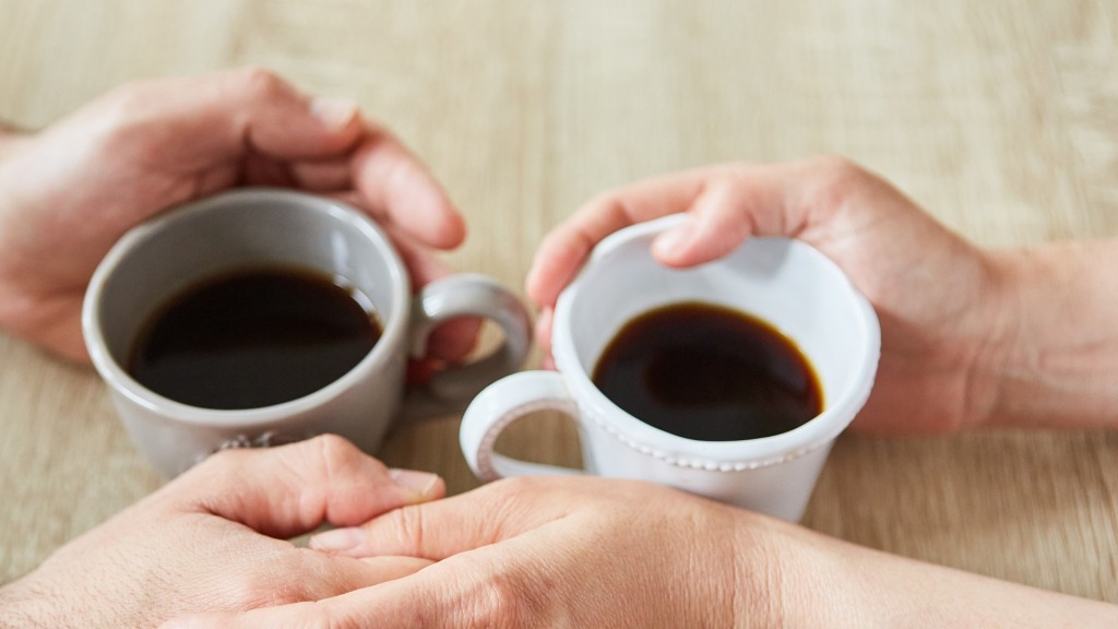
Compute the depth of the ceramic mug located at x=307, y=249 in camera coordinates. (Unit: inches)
roughly 17.6 in
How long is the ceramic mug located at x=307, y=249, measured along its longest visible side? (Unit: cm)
roughly 12.0 cm
